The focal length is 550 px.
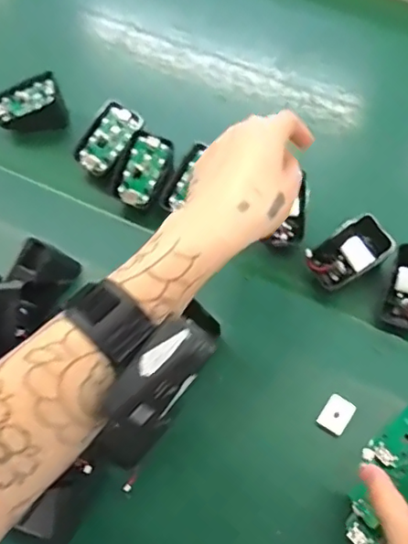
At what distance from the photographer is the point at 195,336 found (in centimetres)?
30.8

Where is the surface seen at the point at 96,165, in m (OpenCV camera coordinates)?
(-0.098, -0.096, 0.557)

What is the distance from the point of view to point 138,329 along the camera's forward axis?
1.099 ft

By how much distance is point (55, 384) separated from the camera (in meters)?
0.31

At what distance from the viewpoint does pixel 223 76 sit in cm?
62.5

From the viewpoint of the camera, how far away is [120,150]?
21.84 inches

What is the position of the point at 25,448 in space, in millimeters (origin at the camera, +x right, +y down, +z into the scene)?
(-97, 98, 302)

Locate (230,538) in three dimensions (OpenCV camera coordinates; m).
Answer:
(0.025, 0.250, 0.487)

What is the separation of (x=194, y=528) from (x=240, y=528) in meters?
0.04

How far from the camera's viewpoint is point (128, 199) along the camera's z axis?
53.0 cm

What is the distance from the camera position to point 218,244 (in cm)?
35.5

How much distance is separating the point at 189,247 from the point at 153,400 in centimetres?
9.7

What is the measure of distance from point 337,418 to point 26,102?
0.43m

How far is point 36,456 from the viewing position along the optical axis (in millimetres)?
307

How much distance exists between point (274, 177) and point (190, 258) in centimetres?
8.5

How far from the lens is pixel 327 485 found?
1.581ft
